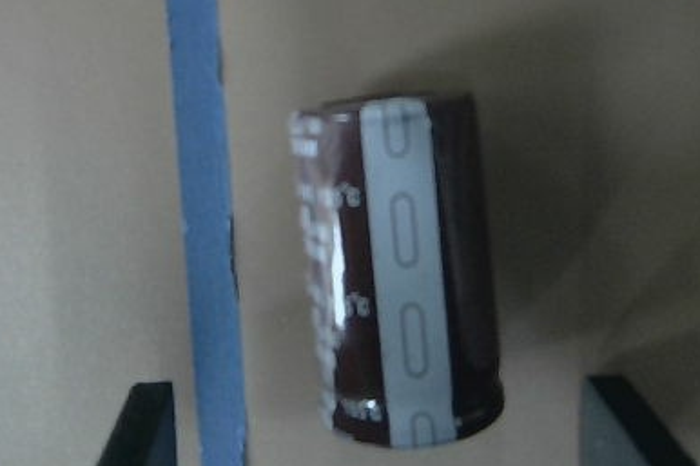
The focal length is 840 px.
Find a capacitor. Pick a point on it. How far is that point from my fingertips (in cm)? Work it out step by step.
Where the fingertips would meet: pixel (372, 414), depth: about 16.0 cm
Capacitor: pixel (388, 182), depth: about 12.1 cm
Forward = object depth - fingertip depth = 12.1 - 16.0 = -3.9 cm
Right of the fingertips: about -0.1 cm
Down from the fingertips: about -4.8 cm
Total distance = sqrt(forward^2 + right^2 + down^2) = sqrt((-3.9)^2 + (-0.1)^2 + (-4.8)^2) = 6.2 cm
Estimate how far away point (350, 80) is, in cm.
15.1
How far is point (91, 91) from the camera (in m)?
0.16
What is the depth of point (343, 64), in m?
0.15
